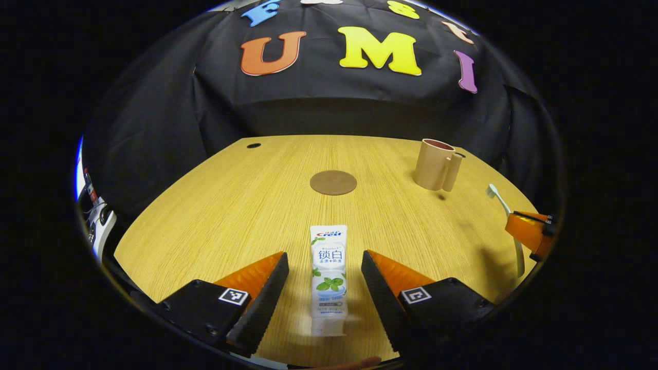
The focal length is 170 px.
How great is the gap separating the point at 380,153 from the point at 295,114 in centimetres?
37.5

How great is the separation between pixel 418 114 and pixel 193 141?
3.207 ft

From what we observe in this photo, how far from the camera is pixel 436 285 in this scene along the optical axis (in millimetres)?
69

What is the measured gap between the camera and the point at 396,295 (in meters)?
0.077

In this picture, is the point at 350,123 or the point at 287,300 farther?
the point at 350,123

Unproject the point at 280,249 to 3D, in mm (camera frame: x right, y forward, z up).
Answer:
(-56, 183, -84)

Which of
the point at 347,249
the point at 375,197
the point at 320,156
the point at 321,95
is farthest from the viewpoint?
the point at 321,95

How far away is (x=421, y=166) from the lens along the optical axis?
0.935ft

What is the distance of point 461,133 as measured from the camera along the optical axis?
0.556 metres

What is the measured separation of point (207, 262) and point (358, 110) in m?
0.684

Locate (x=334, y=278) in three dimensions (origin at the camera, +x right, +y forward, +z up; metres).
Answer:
(0.007, 0.132, -0.095)

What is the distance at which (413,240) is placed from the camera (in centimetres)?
18.9

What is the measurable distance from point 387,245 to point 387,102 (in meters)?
0.623

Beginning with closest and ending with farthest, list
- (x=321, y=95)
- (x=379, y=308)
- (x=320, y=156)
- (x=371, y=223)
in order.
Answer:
1. (x=379, y=308)
2. (x=371, y=223)
3. (x=320, y=156)
4. (x=321, y=95)

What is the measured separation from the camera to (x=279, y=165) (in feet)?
1.272

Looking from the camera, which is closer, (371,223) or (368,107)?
(371,223)

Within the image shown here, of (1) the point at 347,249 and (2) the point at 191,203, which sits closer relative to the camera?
(1) the point at 347,249

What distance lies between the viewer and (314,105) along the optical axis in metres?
0.562

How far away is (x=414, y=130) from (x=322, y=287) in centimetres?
73.2

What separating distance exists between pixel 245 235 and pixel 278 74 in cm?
65.3

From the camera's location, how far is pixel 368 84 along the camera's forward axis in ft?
1.666

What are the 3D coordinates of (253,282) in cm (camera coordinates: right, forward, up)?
(-5.2, 9.0, -7.5)

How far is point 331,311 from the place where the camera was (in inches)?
4.07
